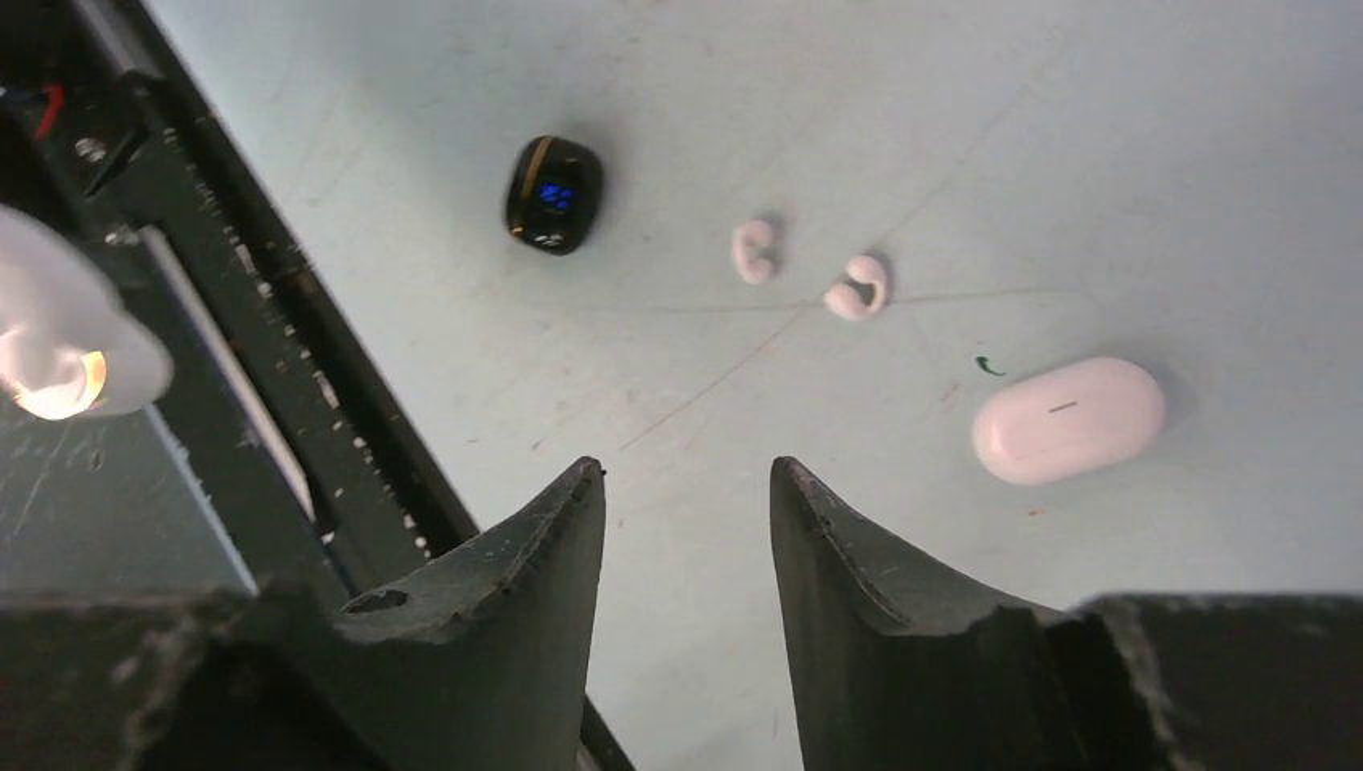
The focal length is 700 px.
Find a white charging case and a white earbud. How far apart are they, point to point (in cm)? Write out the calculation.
White charging case: pixel (1071, 421), depth: about 25.5 cm
White earbud: pixel (844, 301), depth: about 29.0 cm
Difference across the image: about 9.1 cm
Depth difference = 29.0 - 25.5 = 3.5 cm
Straight-line distance = sqrt(difference across the image^2 + depth difference^2) = sqrt(9.1^2 + 3.5^2) = 9.7 cm
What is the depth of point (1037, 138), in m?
0.28
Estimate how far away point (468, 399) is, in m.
0.37
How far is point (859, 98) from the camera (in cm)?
29.6
